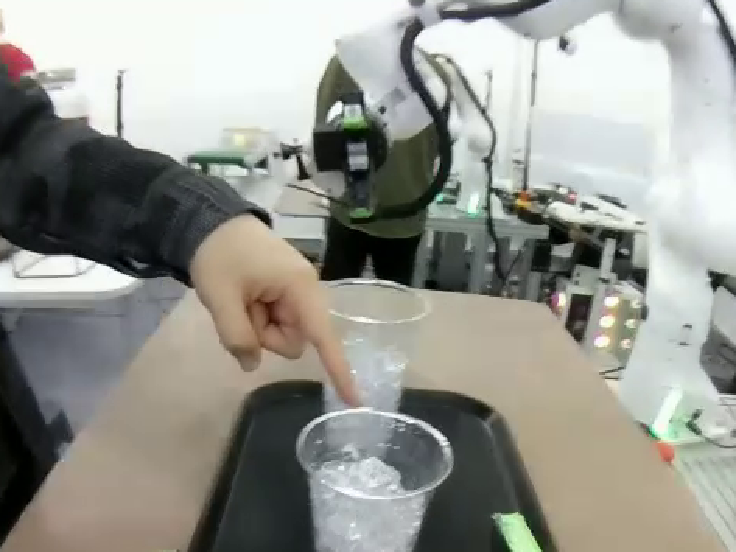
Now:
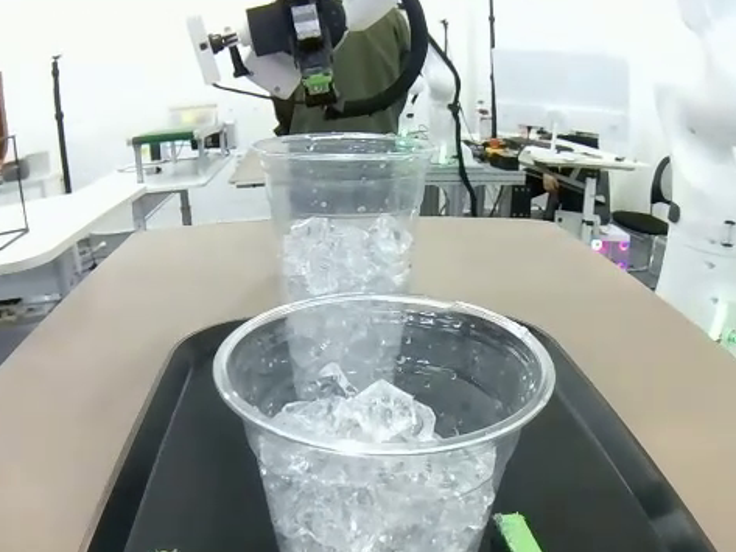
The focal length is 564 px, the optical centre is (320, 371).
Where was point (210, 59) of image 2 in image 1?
[281, 165]
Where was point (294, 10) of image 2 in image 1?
[349, 146]
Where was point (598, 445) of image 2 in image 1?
[515, 499]
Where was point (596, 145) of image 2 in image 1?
[621, 205]
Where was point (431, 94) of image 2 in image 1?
[469, 145]
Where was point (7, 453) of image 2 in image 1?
[126, 460]
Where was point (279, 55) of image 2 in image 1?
[334, 172]
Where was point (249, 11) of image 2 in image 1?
[316, 131]
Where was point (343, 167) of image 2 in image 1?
[370, 324]
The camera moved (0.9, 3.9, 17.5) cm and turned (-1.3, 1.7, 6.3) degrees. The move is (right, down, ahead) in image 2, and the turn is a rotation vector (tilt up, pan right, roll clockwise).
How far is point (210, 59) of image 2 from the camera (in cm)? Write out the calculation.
In image 1: (281, 165)
Lens distortion: too large to triangulate
Depth: about 47.8 cm
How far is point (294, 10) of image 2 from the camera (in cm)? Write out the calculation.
In image 1: (349, 146)
Lens distortion: too large to triangulate
Depth: about 40.7 cm
